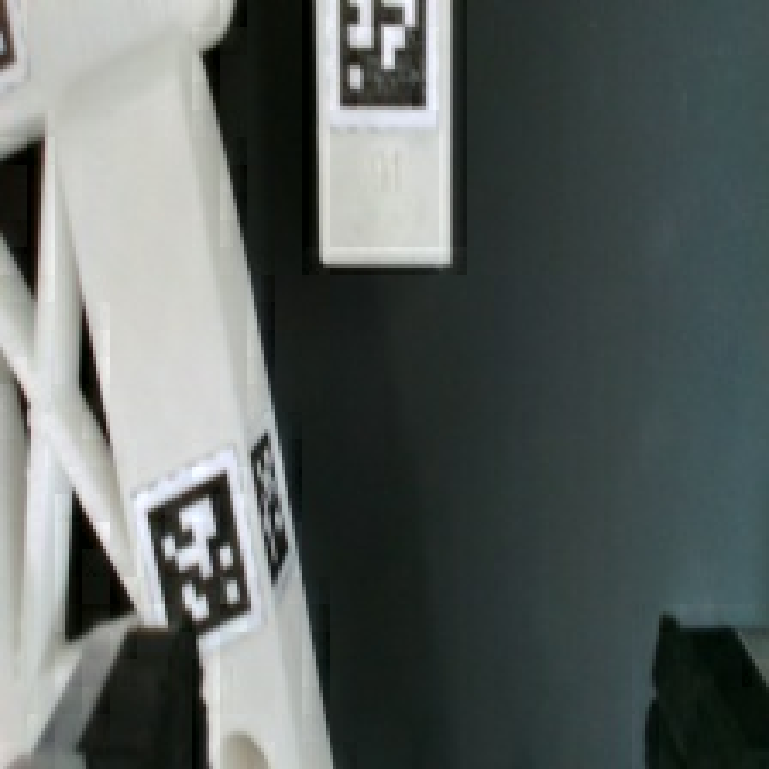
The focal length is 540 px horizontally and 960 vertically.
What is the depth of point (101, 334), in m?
0.129
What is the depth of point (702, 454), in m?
0.160
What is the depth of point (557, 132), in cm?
15.5
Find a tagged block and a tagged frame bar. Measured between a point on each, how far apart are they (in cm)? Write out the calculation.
Tagged block: at (386, 139), depth ≈ 12.6 cm
Tagged frame bar: at (156, 413), depth ≈ 13.0 cm
Difference across the image ≈ 6.6 cm
Depth difference = 13.0 − 12.6 = 0.4 cm
Straight-line distance = √(difference across the image² + depth difference²) = √(6.6² + 0.4²) = 6.6 cm
